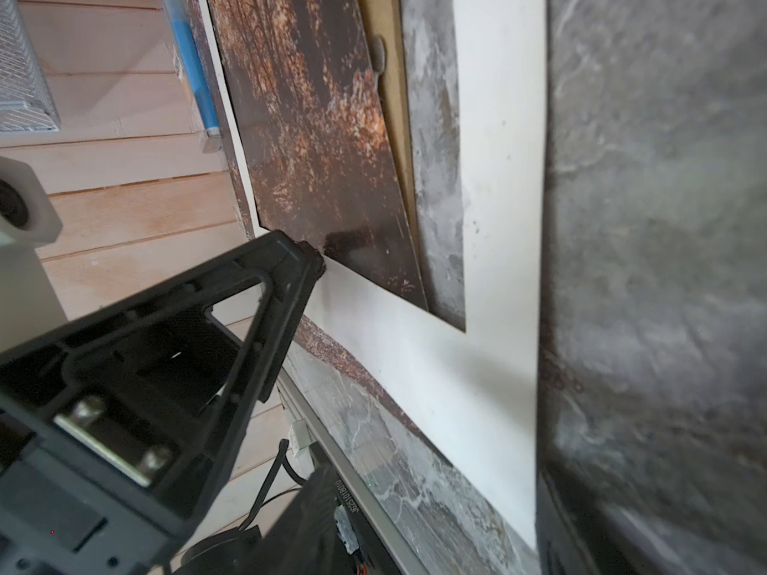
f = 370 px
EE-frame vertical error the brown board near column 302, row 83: 8.4 cm up
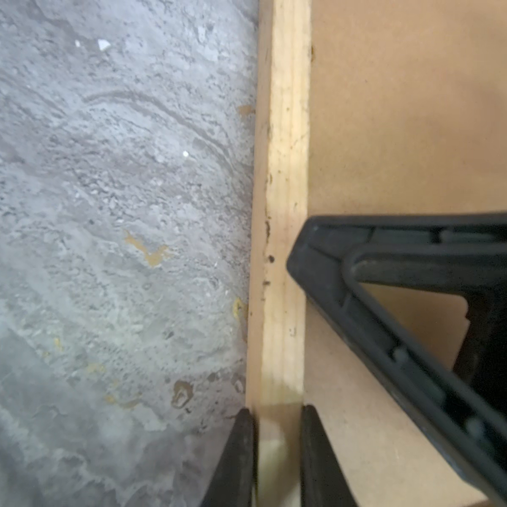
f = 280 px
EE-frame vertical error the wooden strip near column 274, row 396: 2.1 cm up
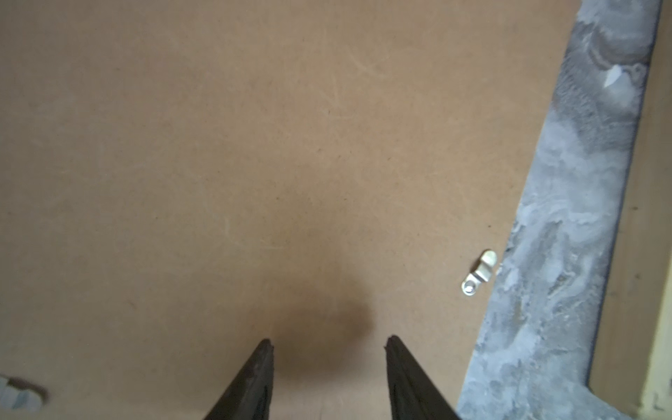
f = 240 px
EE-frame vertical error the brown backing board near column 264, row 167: 6.0 cm up
